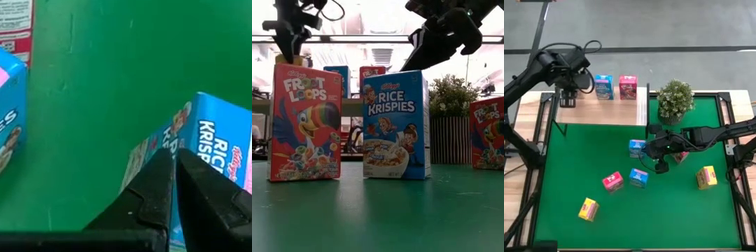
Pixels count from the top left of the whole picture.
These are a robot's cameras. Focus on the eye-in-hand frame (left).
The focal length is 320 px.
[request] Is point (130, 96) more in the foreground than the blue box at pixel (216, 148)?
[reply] no
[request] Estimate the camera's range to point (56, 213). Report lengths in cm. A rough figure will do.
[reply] 24 centimeters
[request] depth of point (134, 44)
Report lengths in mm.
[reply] 311 millimeters
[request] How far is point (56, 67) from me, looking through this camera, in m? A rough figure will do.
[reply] 0.28 meters
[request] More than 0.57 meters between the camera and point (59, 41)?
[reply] no
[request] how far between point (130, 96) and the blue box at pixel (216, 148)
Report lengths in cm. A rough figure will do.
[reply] 15 centimeters
